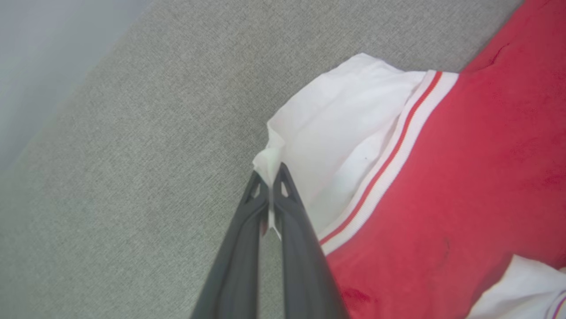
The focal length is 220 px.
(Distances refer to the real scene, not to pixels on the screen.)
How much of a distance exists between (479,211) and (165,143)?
0.231 metres

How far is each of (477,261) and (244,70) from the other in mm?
215

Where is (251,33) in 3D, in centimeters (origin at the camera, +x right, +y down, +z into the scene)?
(-2.4, -8.9, 16.0)

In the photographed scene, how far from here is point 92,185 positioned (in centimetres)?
16.5

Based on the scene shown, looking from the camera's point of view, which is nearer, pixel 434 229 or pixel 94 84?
pixel 434 229

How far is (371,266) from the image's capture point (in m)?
0.145

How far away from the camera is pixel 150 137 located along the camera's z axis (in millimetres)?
162

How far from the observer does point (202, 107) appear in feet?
0.524

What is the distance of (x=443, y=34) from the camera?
0.491 ft

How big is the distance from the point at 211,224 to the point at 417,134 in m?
0.159

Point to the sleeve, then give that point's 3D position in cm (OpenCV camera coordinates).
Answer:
(328, 123), at (3.3, -2.1, 15.6)

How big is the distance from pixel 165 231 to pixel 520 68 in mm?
285

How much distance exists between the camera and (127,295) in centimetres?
15.7

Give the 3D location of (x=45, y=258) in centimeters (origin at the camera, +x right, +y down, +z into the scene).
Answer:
(-19.7, 8.8, 16.5)

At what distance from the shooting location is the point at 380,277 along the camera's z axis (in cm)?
14.5

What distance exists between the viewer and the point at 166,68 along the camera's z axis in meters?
0.165
